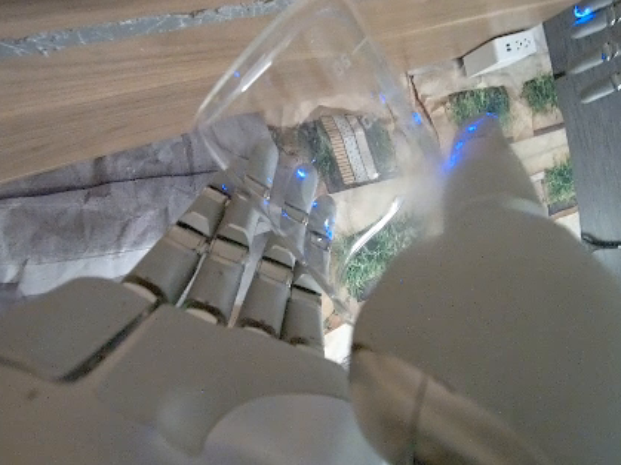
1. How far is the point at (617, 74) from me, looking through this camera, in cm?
34.0 cm
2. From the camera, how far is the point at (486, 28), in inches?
24.9 in
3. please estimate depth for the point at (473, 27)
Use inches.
23.0 in
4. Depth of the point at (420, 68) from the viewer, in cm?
71.4 cm
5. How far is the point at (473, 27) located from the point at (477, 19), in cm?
3.5 cm
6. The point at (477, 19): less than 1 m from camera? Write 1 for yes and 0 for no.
1
